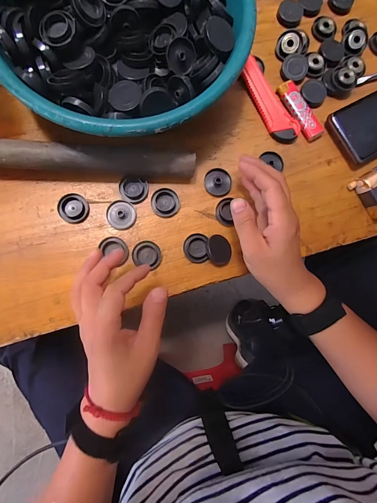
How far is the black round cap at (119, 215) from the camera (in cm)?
32.4
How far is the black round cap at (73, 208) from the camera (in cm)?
31.9
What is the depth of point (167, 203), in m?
0.33
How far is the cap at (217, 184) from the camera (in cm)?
33.8
